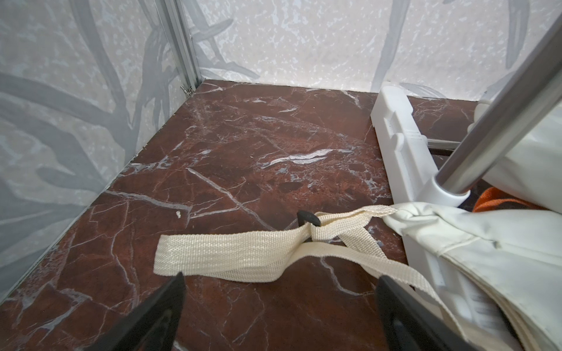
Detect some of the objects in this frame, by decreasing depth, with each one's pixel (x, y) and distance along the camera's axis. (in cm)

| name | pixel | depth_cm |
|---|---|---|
| metal pole | [171, 13] | 34.1 |
| white plastic base | [411, 168] | 19.0 |
| beige webbing strap | [260, 256] | 16.7 |
| orange strap | [493, 197] | 15.2 |

